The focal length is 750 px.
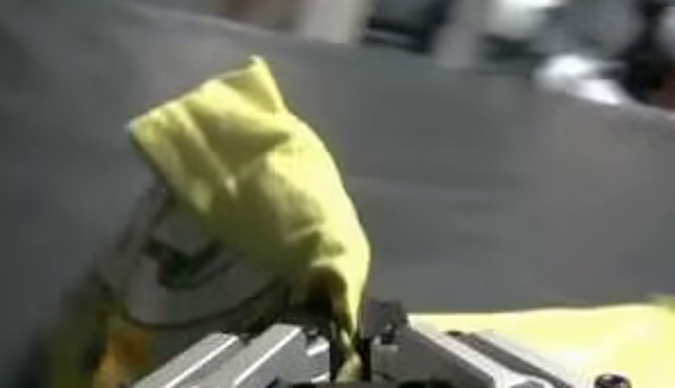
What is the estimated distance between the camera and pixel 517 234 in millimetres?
534

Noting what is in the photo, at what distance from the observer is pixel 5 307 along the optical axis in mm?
326

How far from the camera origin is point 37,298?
1.103 feet

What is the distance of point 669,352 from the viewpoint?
0.459 m

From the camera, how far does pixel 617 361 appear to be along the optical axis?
436mm

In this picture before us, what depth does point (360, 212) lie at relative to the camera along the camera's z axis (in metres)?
0.482

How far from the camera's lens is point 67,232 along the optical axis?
37.3cm

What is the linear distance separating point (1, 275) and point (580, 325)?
316 mm

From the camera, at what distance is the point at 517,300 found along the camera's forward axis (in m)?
0.476

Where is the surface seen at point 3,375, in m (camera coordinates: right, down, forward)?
(-0.135, 0.073, 0.302)

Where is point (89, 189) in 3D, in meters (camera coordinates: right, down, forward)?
(-0.135, -0.003, 0.402)

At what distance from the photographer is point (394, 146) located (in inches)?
22.15

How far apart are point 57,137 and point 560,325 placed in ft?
1.011

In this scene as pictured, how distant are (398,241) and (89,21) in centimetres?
27.3

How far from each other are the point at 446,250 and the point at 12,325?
268mm

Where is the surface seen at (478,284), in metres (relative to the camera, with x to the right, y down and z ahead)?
(0.087, 0.055, 0.473)
